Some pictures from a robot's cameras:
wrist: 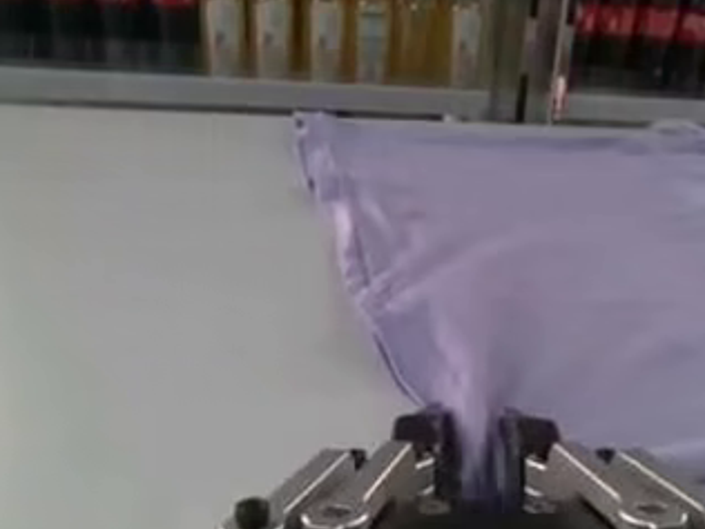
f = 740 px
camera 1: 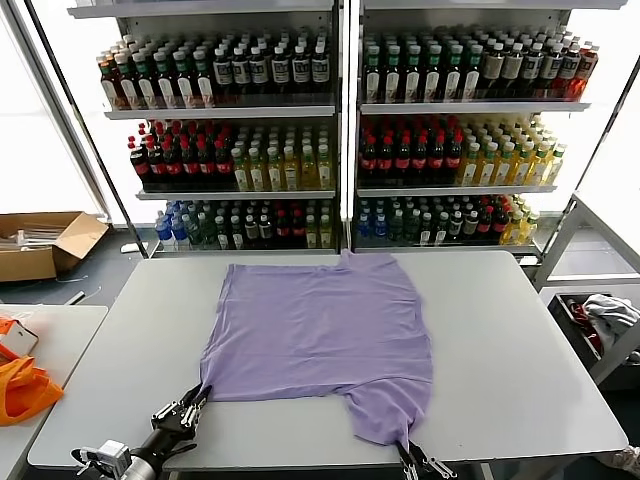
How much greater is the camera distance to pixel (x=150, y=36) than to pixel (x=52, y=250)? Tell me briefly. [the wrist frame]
About 71.9 centimetres.

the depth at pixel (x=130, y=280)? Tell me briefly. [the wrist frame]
Somewhere near 33.2 centimetres.

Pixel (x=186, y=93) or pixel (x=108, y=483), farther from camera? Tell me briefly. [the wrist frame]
The farther one is pixel (x=186, y=93).

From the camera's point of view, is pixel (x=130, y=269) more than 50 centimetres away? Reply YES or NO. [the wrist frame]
NO.

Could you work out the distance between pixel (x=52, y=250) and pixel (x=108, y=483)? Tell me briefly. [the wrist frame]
Roughly 16.7 centimetres.

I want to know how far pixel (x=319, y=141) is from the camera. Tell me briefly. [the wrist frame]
I'd say 52.5 centimetres.

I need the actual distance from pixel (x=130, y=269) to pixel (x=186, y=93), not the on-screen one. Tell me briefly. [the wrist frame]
Just about 78.5 centimetres.

